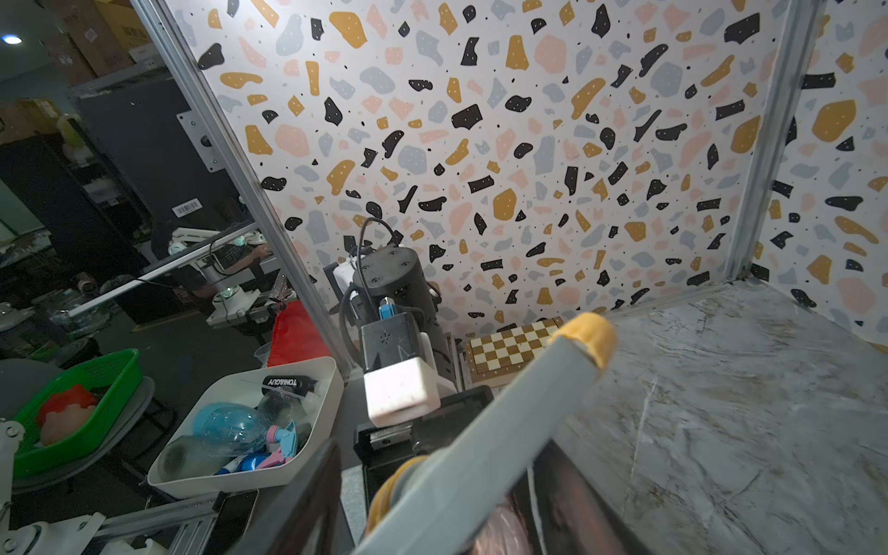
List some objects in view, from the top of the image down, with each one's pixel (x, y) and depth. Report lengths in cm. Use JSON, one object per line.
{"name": "wooden chessboard", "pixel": [494, 360], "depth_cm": 69.3}
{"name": "green plastic basket", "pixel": [120, 371], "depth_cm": 108.6}
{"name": "white plastic bin", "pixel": [244, 388], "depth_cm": 79.0}
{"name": "clear blue plastic bottle", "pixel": [223, 428], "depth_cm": 62.3}
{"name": "pink plastic spray nozzle", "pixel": [287, 439], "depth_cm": 60.9}

